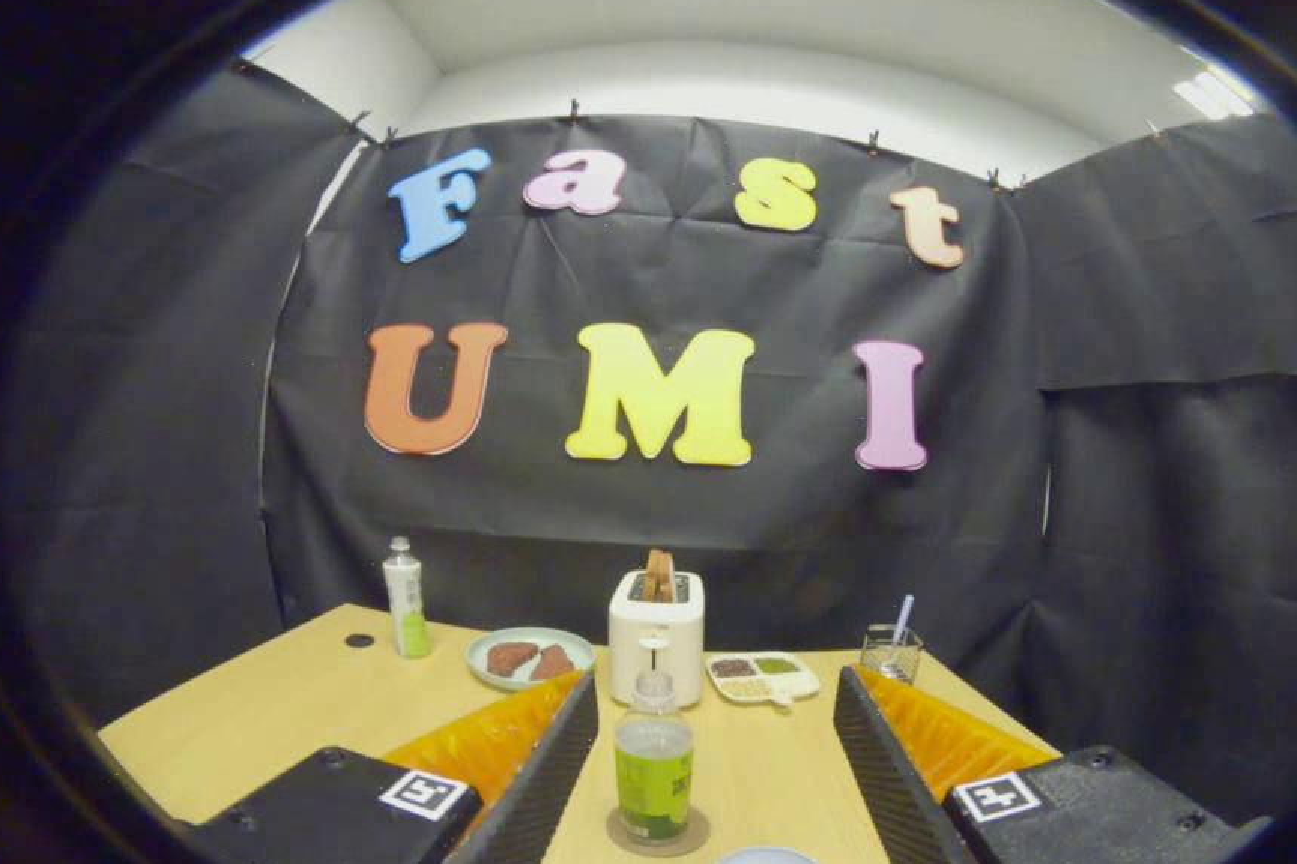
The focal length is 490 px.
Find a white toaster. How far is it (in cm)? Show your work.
Pixel: (654, 634)
Opposite edges: (607, 638), (702, 638)
Apparent size = 702 - 607 = 95 px
Real size ≈ 12.0 cm
Depth = focal length * real size / apparent size = 490 * 12.0 / 95 = 61.9 cm
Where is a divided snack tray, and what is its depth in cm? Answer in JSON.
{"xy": [762, 675], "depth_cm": 68.1}
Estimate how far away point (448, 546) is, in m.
0.816
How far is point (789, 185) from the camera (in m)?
0.937
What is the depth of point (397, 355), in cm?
81.3
